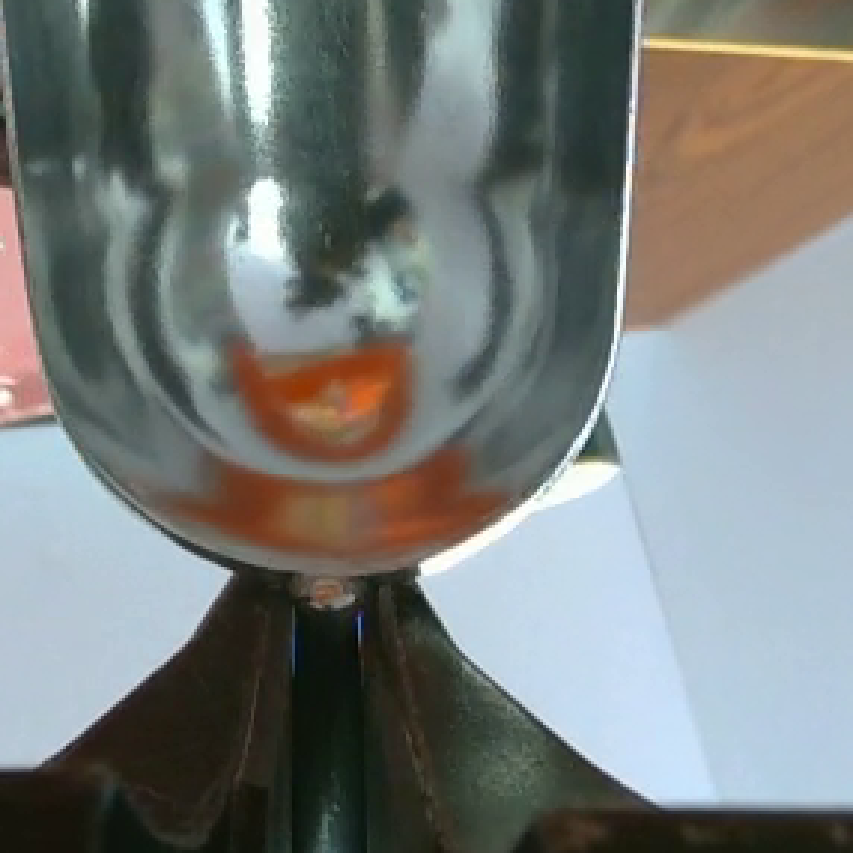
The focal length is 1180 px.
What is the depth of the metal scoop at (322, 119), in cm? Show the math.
Actual span ≈ 5.6 cm
Edges: (13, 119), (627, 119)
Apparent span = 627 - 13 = 614 px
Depth = focal length × actual span / apparent span = 1180 × 5.6 / 614 = 10.8 cm
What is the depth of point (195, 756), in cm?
7.6
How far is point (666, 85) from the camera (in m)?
0.351
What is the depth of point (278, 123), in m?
0.109
